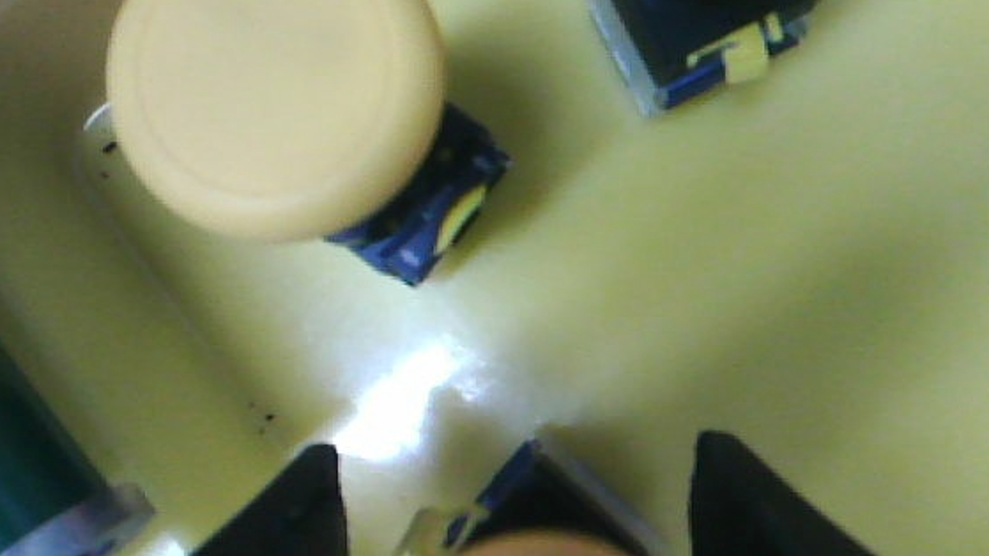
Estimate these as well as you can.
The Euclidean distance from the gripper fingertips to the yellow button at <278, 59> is 65mm.
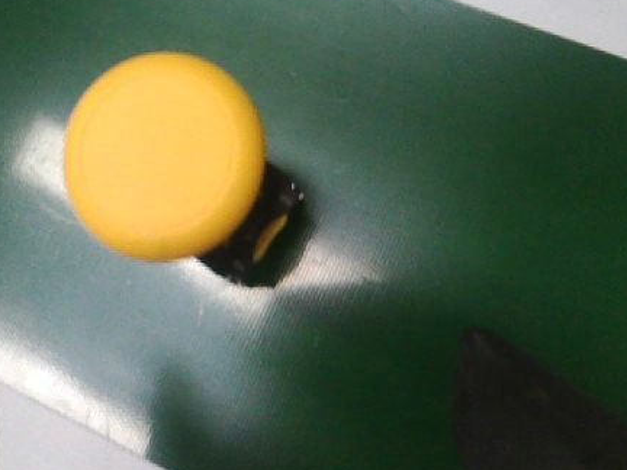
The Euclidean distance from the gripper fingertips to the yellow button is 41mm.
